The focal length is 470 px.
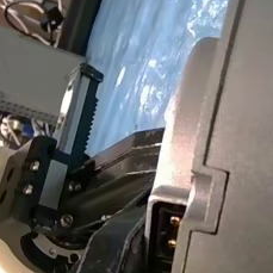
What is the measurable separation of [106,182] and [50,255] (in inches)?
1.79

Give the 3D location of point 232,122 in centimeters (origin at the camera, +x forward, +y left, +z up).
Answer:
(6.8, -1.4, 0.2)

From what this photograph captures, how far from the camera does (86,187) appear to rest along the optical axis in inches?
6.99

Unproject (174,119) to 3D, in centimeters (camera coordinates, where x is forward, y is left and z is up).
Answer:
(8.4, -0.7, 0.3)

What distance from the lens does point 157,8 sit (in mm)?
419

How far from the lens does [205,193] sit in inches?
2.66

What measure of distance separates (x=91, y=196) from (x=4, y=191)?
0.038 meters

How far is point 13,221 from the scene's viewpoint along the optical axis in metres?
0.177

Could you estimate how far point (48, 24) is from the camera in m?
0.875

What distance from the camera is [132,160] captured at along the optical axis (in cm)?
15.9

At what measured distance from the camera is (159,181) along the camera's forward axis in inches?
3.21

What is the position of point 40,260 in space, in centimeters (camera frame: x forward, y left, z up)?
(19.0, 3.7, -4.9)

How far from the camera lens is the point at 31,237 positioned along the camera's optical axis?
0.187 metres

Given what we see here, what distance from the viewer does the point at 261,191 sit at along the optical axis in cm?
6.5
